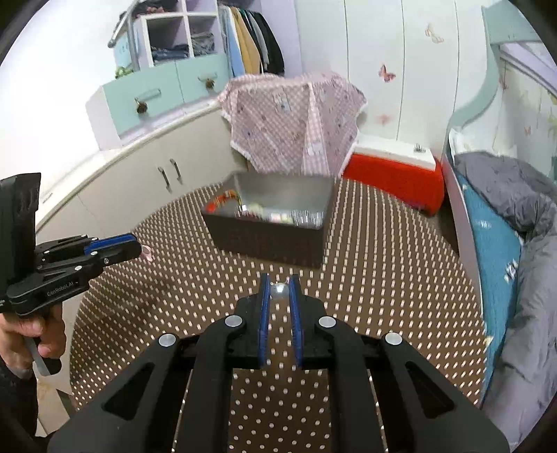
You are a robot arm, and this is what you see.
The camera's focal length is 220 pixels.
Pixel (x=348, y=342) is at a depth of 2.4 inches.
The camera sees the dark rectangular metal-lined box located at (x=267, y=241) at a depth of 9.0 inches.
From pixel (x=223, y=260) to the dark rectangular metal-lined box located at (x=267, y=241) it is 2.9 inches.
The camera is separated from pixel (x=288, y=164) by 40.2 inches.
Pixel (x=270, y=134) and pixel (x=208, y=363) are 41.3 inches apart.
